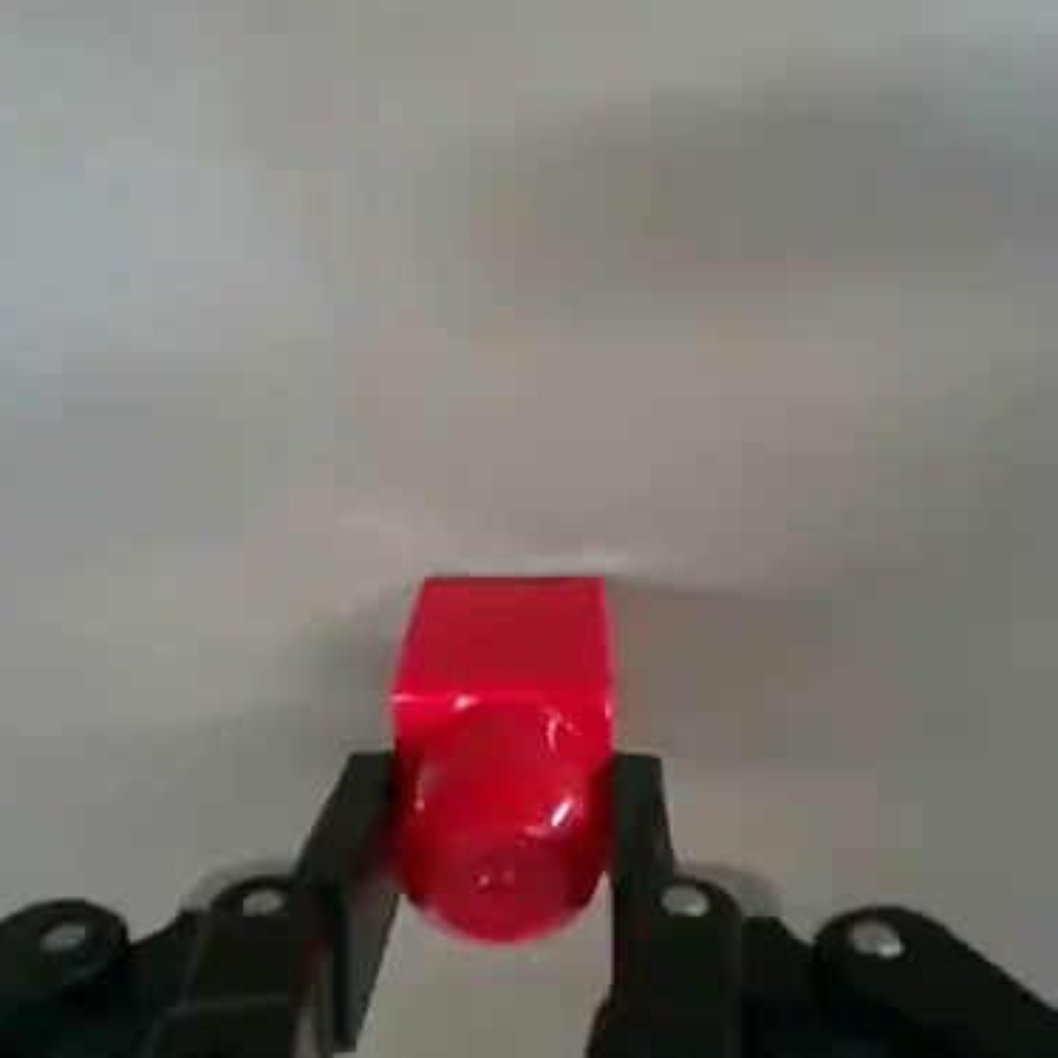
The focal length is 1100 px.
Q1. I'd like to know the width of the small red plastic block located at (507, 674). A rough figure will do.
A1. 3cm.

Q2. How far into the scene is the small red plastic block located at (507, 674), counting from the camera? A rough figure will do.
A2. 15cm.

